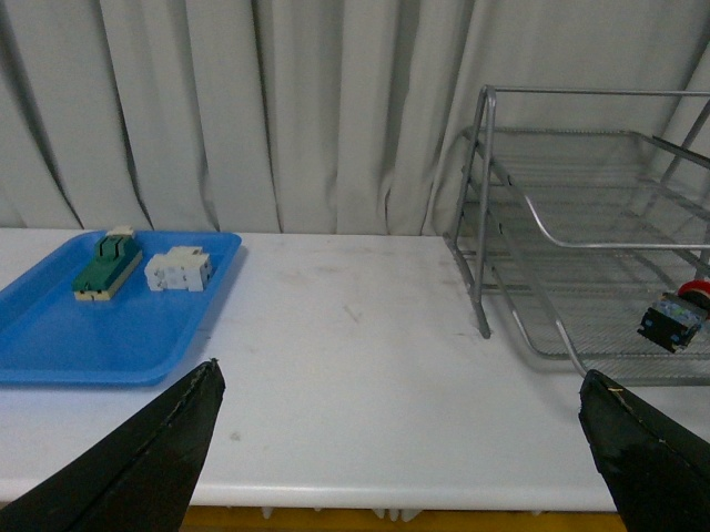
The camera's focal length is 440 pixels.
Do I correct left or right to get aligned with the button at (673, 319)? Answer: right
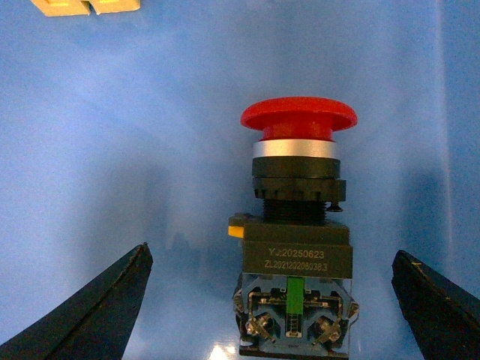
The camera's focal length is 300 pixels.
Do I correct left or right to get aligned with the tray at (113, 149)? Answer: left
